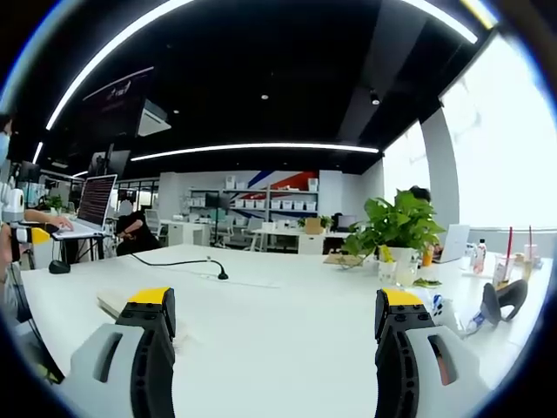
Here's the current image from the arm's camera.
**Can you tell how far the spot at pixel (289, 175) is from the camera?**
5.44 metres

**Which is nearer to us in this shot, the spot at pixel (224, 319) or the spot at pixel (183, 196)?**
the spot at pixel (224, 319)

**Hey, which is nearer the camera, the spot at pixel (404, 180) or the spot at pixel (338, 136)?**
the spot at pixel (404, 180)

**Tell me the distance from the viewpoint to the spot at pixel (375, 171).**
4.11 metres

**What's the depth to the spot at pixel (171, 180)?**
5.23 metres

